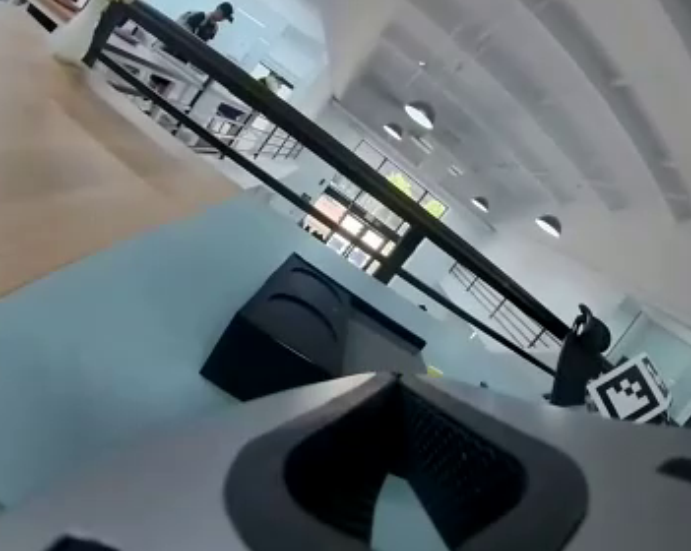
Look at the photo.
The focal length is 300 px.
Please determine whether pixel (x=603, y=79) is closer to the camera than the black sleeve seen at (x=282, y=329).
no
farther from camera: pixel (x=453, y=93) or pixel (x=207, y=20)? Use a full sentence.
Of the pair pixel (x=453, y=93) and pixel (x=207, y=20), the one farther out is pixel (x=453, y=93).
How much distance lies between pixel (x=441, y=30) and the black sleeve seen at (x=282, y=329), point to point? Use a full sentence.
distance from pixel (x=441, y=30) to the black sleeve seen at (x=282, y=329) is roughly 5.00m
